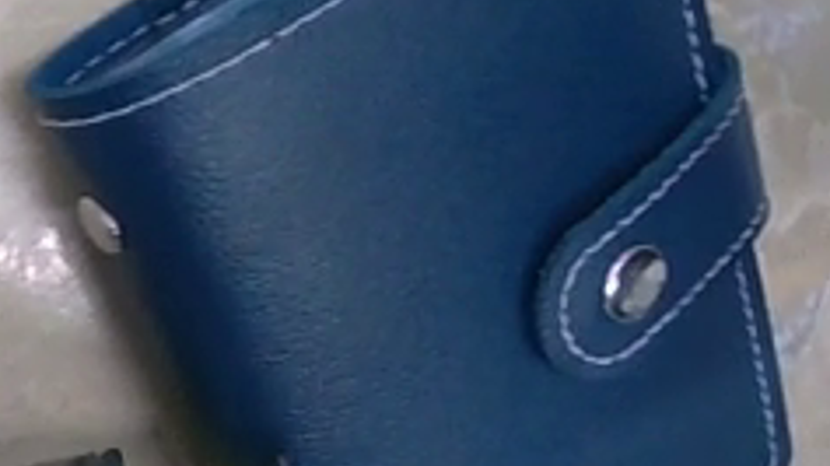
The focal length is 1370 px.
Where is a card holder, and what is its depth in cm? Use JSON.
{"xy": [418, 148], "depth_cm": 14.3}
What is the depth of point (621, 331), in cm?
16.1
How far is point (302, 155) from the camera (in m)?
0.136
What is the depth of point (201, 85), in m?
0.129
